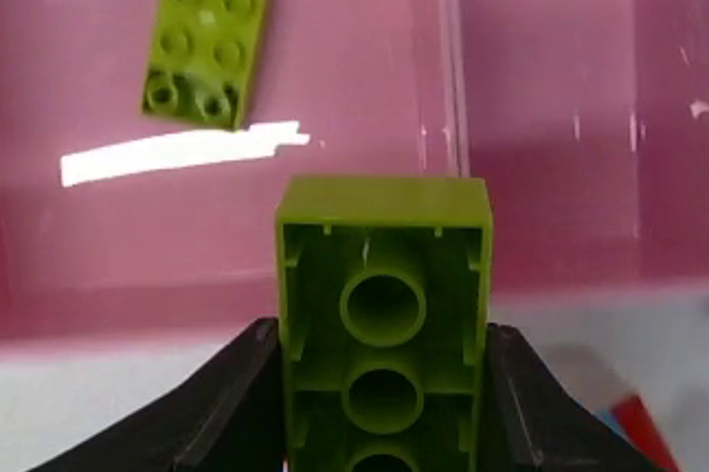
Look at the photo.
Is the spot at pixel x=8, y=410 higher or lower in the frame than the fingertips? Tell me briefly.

In the frame, the spot at pixel x=8, y=410 appears lower than the fingertips.

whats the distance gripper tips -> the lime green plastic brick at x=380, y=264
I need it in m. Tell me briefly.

The lime green plastic brick at x=380, y=264 lies roughly 0.027 meters from the fingertips.

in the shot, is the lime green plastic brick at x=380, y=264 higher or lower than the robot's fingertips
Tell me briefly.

The lime green plastic brick at x=380, y=264 is higher in the shot.

